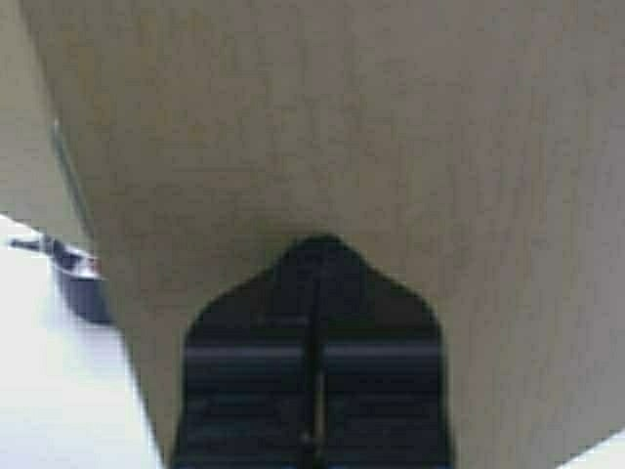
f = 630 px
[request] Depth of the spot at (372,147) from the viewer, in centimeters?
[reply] 23.3 cm
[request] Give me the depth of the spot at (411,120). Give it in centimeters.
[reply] 23.7 cm
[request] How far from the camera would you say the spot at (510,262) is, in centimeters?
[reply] 29.9 cm
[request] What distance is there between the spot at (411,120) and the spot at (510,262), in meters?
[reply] 0.101 m
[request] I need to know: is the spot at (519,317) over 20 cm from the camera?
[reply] yes
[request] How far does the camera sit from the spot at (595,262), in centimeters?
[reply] 32.7 cm
